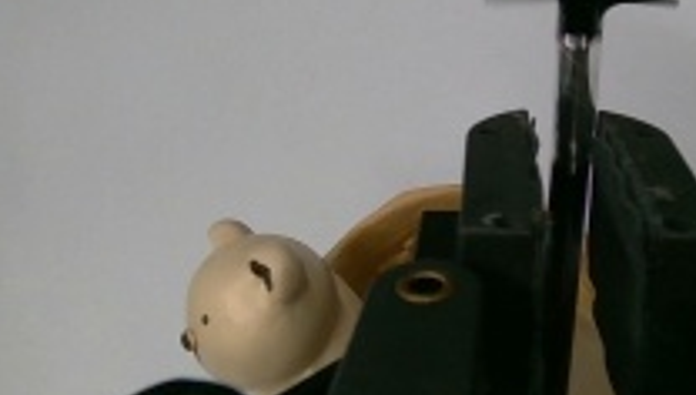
**Question:** For this image, determine the depth of the spot at x=677, y=112.
A) 8.9 inches
B) 17.7 inches
C) 12.5 inches
D) 24.9 inches
**Answer:** A)

**Question:** Length of the straight line joining the spot at x=95, y=132 and the spot at x=252, y=212?
A) 6.3 inches
B) 4.3 inches
**Answer:** B)

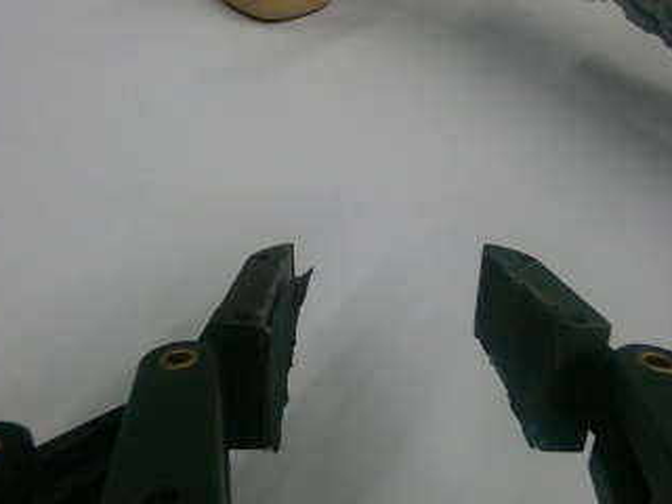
**Question:** For this image, determine the depth of the spot at x=211, y=122.
A) 8.7 inches
B) 3.8 inches
C) 13.1 inches
D) 5.7 inches
**Answer:** A)

**Question:** Length of the straight line joining the spot at x=274, y=475 and the spot at x=376, y=238?
A) 4.1 inches
B) 6.7 inches
**Answer:** A)

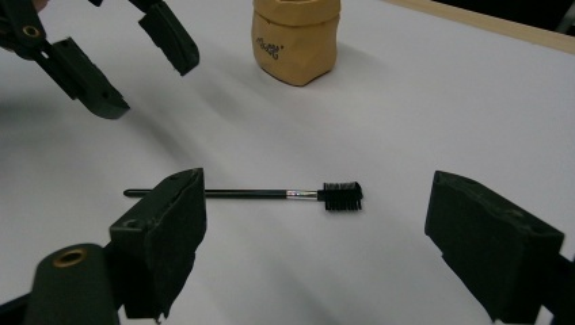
**Question:** For this image, determine the depth of the spot at x=105, y=110.
A) 2.9 inches
B) 5.9 inches
**Answer:** B)

**Question:** Length of the straight line joining the spot at x=72, y=104 and the spot at x=175, y=107?
A) 2.3 inches
B) 7.8 inches
C) 4.3 inches
**Answer:** C)

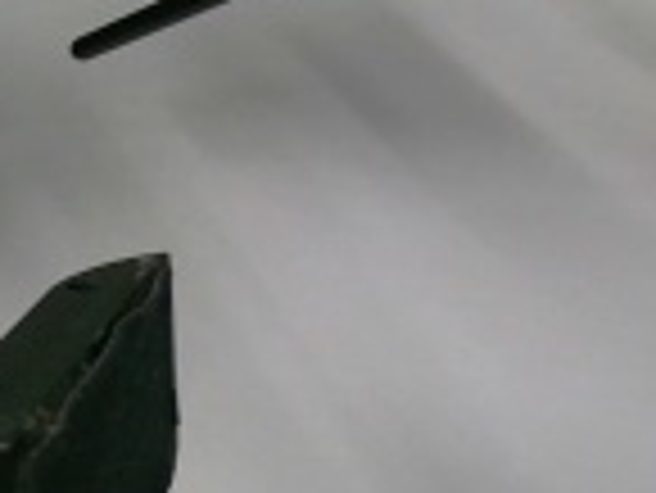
**Question:** For this image, determine the depth of the spot at x=545, y=15.
A) 21.5 inches
B) 77.4 inches
C) 11.4 inches
D) 40.8 inches
**Answer:** C)

**Question:** Length of the straight line joining the spot at x=631, y=33 and the spot at x=622, y=445?
A) 12.2 inches
B) 8.0 inches
C) 5.2 inches
**Answer:** C)

